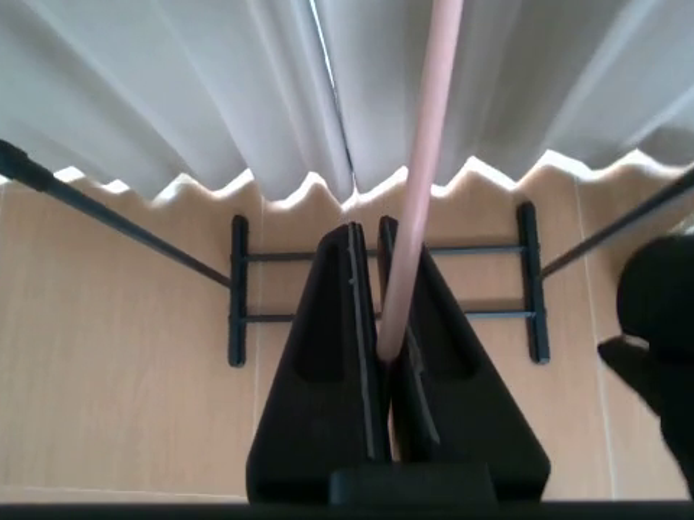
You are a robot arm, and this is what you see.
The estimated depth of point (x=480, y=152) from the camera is 40.6 inches.
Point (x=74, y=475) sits 46.1 inches from the camera.
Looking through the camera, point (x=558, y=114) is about 33.9 inches away.
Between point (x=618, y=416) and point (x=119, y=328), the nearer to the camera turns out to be point (x=618, y=416).
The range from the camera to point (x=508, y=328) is 44.7 inches.
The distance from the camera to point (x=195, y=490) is 44.6 inches.
